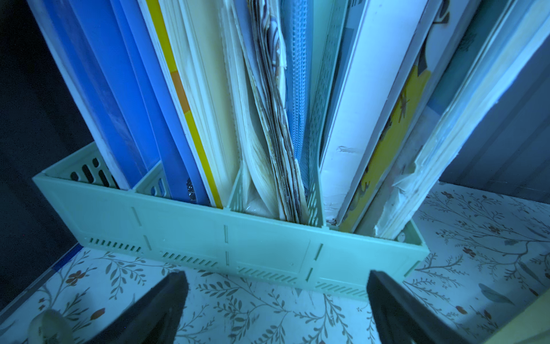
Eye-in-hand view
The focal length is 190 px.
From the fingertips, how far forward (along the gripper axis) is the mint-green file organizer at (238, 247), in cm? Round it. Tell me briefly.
Something like 6 cm.
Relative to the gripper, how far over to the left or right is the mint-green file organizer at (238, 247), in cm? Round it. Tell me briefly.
My estimate is 3 cm to the left.
